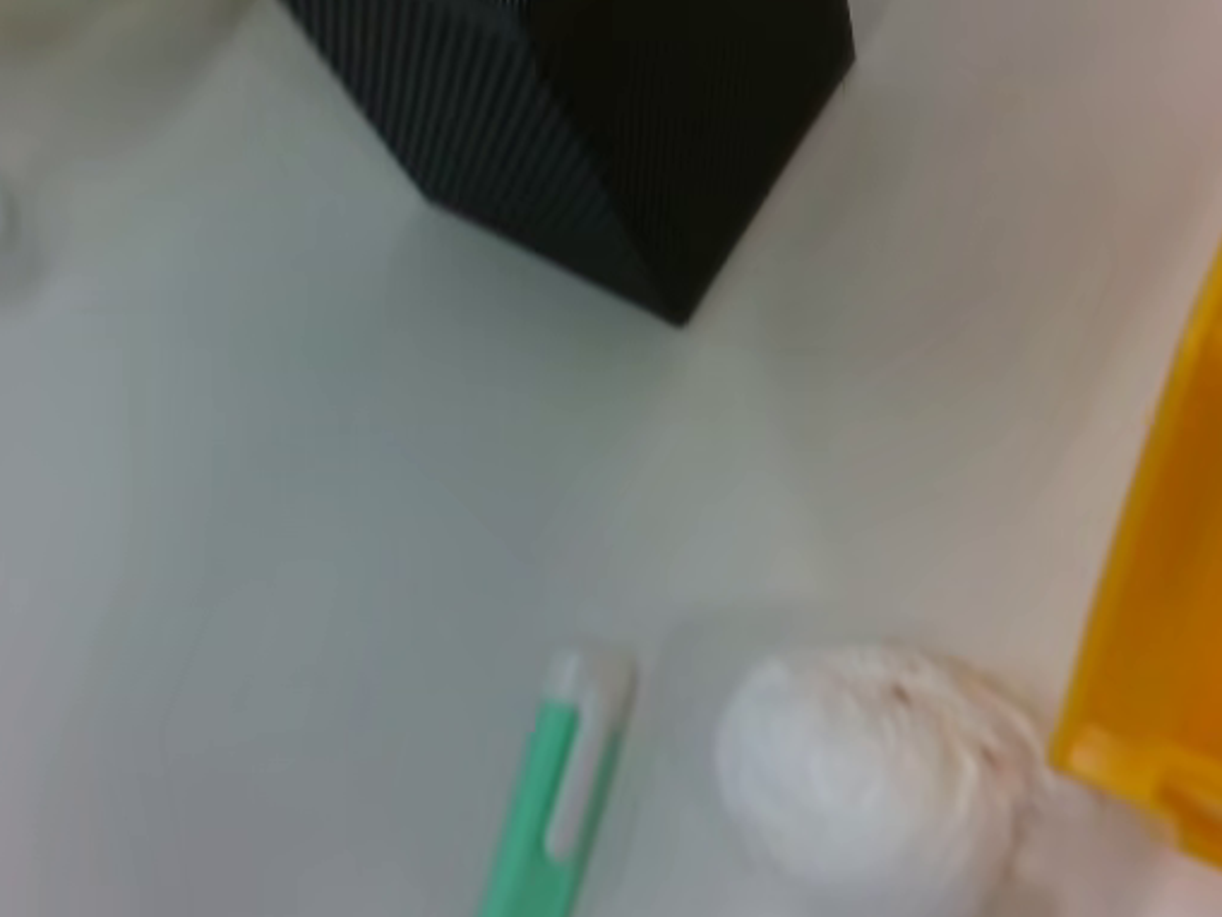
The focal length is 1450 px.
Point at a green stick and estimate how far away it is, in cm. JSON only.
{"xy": [553, 819], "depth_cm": 26.9}
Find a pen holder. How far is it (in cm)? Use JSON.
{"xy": [562, 30], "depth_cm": 21.2}
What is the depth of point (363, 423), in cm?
31.2
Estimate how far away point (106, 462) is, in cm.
32.7
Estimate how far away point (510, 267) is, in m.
0.316
